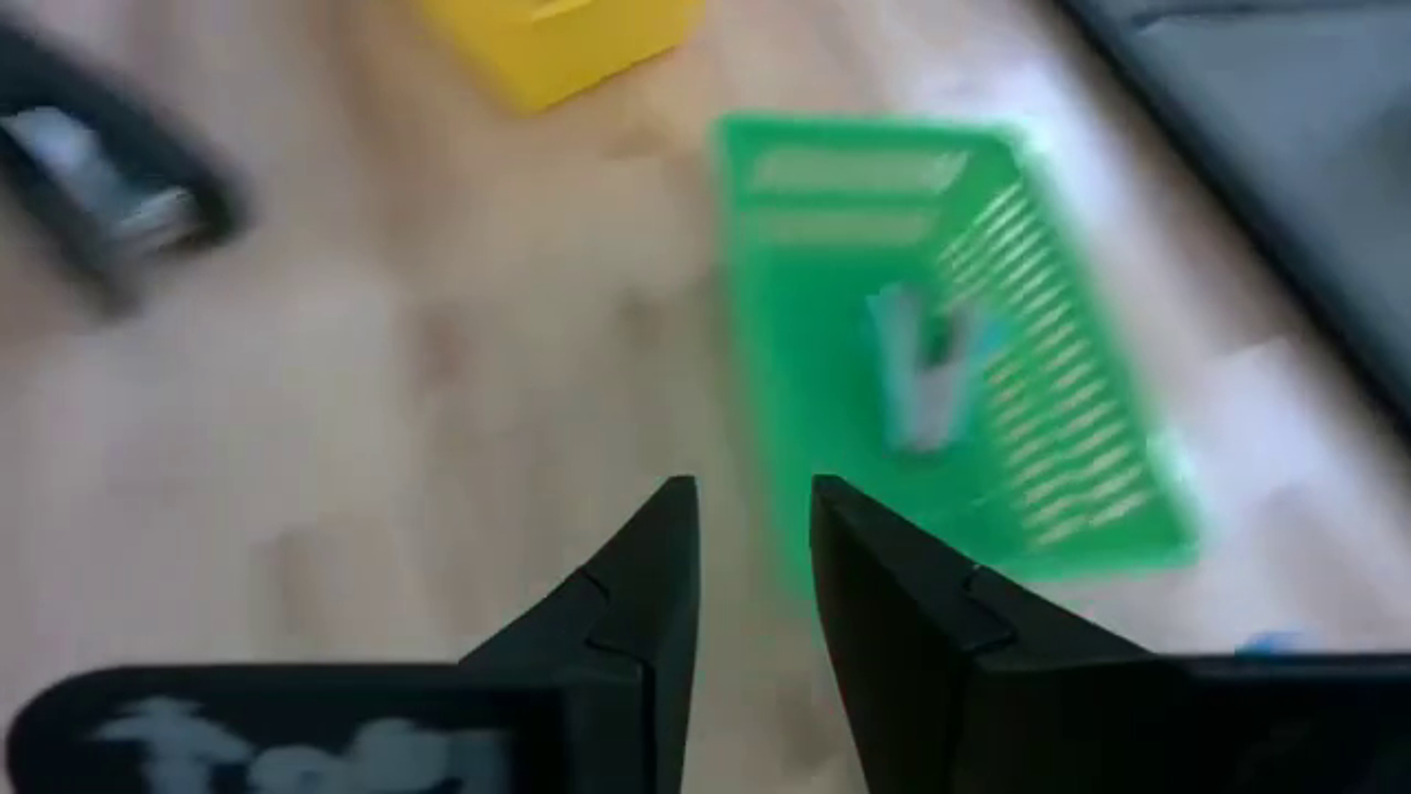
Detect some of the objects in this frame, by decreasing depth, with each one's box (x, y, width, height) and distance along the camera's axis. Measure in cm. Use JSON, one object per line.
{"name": "black plastic object", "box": [1058, 0, 353, 441], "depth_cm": 39.1}
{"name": "small white plastic object", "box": [869, 285, 110, 169], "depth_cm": 25.5}
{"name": "green plastic basket", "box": [719, 115, 474, 474], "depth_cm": 23.2}
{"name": "black plastic object", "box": [0, 13, 247, 296], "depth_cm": 21.4}

